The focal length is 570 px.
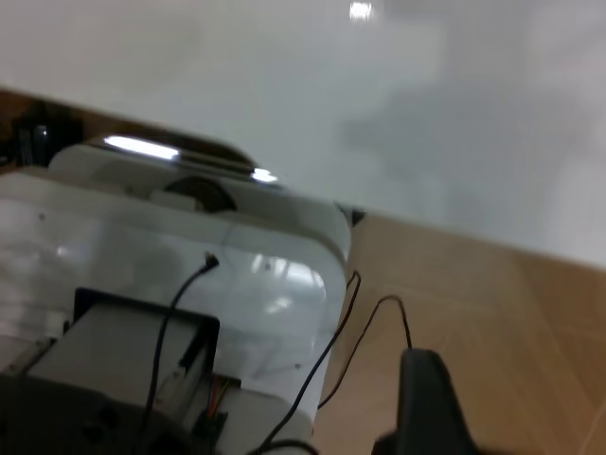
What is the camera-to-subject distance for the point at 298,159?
1.378ft

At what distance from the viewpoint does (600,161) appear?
397mm

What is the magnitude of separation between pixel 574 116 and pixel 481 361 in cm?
114.7

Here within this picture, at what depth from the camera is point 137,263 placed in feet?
1.952

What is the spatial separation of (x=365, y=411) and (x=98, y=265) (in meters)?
1.099

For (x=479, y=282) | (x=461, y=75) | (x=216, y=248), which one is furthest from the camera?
(x=479, y=282)

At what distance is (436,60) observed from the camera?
1.264 ft

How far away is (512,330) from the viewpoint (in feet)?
4.563

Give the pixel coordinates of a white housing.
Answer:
(189, 284)

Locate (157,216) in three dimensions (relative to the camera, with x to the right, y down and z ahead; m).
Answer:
(-0.142, -0.016, 0.584)

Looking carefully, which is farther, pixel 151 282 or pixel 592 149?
pixel 151 282

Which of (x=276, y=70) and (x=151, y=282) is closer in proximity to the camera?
(x=276, y=70)

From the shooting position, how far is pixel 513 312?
54.07 inches

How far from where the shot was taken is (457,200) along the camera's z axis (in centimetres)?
41.8

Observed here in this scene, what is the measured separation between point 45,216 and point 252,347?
0.828 feet

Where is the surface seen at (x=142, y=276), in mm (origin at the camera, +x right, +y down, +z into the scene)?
(-161, 46, 600)

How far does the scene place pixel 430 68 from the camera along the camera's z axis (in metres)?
0.387

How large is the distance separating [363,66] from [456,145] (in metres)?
0.085
